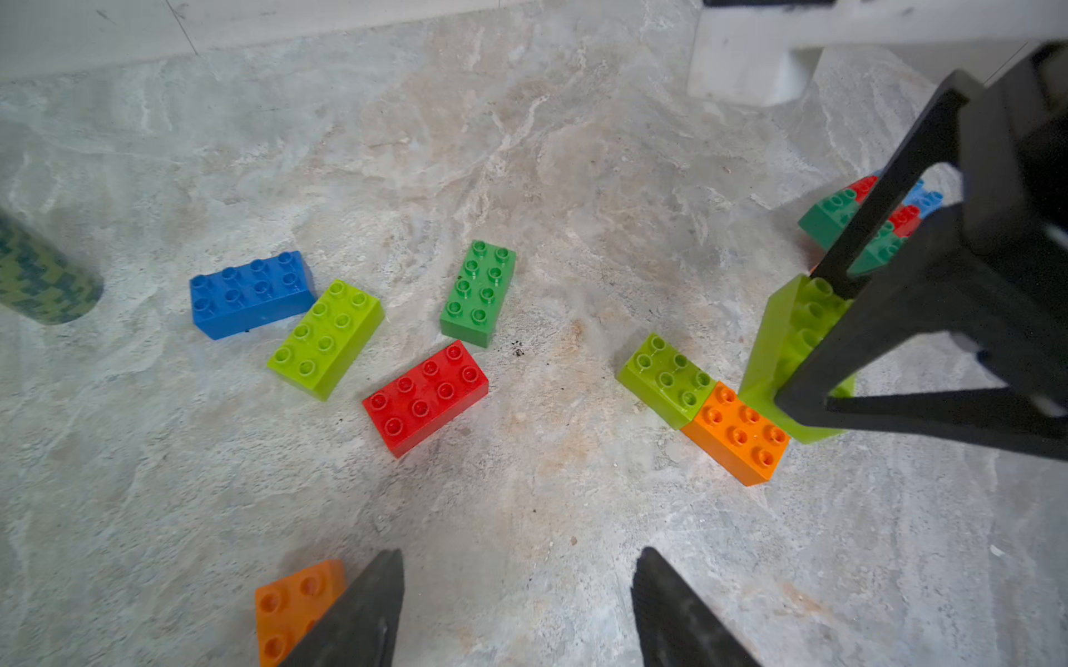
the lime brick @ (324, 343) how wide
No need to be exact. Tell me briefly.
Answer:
roughly 36 millimeters
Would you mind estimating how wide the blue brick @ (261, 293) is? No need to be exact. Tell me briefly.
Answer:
It measures about 36 millimeters.
